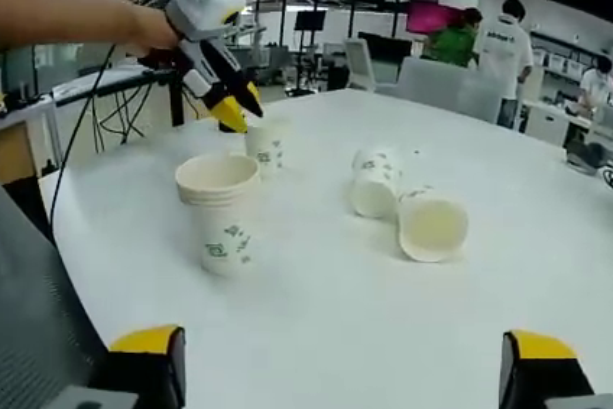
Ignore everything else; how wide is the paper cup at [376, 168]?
5.2 cm
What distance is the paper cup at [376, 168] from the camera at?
37.2 cm
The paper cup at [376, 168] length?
8.9 cm
